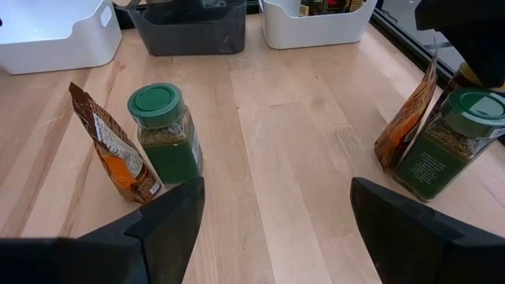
Operator: Which is nearer the fingertip pads, the orange-brown packet at (136,181) or the lid at (155,102)?
Robot: the lid
Operator: If you want to line up with the green-lidded jar at (467,125), is it a left or a right move?
Robot: right
Operator: Forward distance along the gripper's axis, fingertips to the green-lidded jar at (467,125)?
Robot: approx. 9.2 cm
